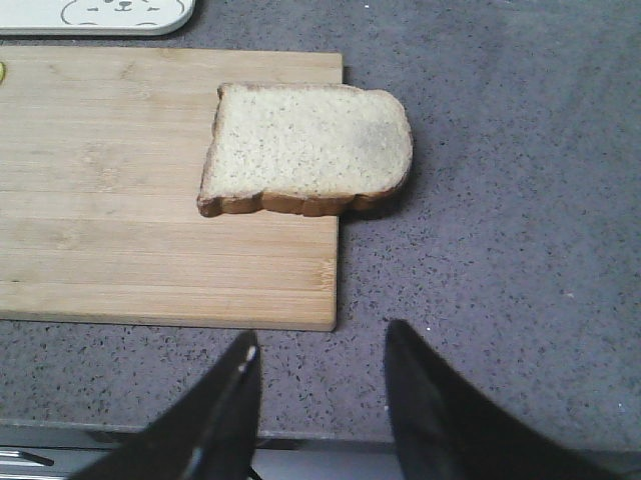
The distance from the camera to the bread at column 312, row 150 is 33.3 centimetres.
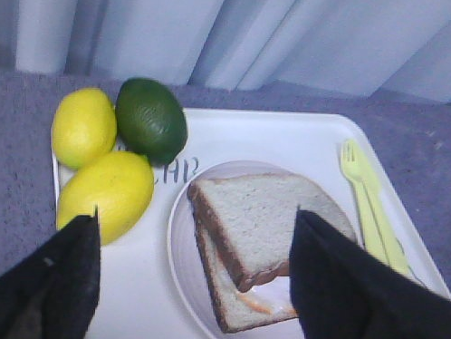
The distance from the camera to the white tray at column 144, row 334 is 33.7 centimetres.
